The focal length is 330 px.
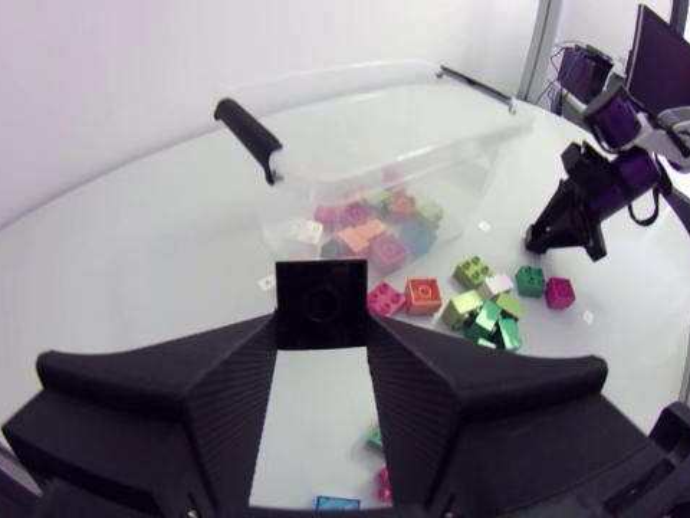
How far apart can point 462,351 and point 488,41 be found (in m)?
1.244

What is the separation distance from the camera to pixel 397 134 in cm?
41.7

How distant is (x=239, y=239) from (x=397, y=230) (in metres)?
0.195

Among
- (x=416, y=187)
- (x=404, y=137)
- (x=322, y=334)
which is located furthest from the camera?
(x=404, y=137)

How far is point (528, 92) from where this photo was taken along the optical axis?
2.704 feet

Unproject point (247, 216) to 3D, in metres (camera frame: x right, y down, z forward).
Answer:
(-0.125, -0.054, 0.403)

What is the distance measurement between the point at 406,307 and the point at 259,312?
14.7 centimetres

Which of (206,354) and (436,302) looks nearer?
(206,354)

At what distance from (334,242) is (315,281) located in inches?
5.33

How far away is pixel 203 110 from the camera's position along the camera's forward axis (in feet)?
1.715

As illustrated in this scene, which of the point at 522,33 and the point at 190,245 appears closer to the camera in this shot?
the point at 190,245

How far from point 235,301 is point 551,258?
1.343ft

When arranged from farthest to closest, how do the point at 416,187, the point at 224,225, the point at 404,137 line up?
the point at 404,137
the point at 224,225
the point at 416,187

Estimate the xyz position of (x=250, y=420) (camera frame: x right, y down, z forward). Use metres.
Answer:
(-0.023, 0.042, 0.075)

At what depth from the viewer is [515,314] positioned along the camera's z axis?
0.293m

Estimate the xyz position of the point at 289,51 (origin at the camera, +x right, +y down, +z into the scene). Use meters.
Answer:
(-0.105, -0.414, 0.549)

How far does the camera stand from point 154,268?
33.7cm

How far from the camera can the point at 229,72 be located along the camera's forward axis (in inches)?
19.88

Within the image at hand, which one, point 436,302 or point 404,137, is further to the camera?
point 404,137

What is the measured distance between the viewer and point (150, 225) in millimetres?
381

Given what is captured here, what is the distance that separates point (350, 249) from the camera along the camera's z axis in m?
0.263

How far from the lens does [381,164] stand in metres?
0.186

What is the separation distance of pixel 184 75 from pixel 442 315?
55.0cm
